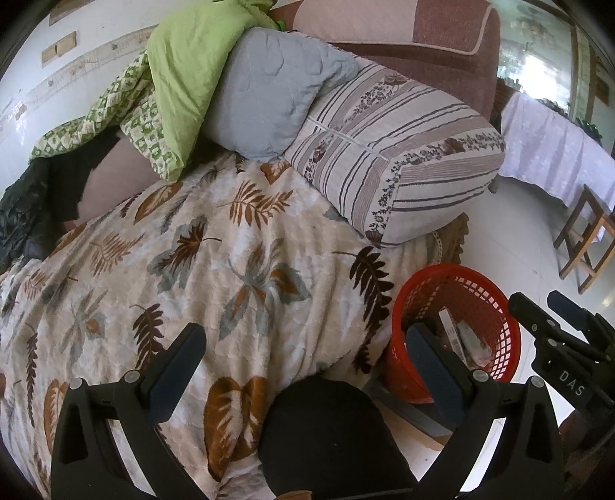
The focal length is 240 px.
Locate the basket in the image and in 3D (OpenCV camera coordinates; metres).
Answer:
(496, 304), at (0.289, 0.073, 0.269)

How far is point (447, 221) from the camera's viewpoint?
1.073 feet

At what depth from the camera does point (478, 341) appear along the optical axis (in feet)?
0.859

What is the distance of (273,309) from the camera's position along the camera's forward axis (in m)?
0.278

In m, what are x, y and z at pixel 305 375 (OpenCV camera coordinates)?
(-0.002, 0.147, 0.266)

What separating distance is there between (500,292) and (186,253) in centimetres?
51.0

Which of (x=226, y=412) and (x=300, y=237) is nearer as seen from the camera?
(x=226, y=412)

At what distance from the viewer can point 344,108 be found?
0.455 meters

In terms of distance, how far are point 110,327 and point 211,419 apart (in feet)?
0.735

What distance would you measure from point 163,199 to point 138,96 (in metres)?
0.381

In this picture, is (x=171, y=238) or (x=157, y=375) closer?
(x=157, y=375)

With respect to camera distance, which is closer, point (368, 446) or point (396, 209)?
point (368, 446)

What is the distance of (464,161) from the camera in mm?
263

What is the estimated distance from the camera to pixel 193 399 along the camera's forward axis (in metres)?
0.208

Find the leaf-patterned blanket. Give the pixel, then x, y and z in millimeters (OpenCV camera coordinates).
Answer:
[200,262], at (-166, 9, 344)

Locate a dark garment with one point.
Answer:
[27,215]

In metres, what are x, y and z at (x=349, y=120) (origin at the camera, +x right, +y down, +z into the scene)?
(0.090, -0.285, 0.432)

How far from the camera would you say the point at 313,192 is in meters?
0.466

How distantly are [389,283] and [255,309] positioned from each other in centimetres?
18.7

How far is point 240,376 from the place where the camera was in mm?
232
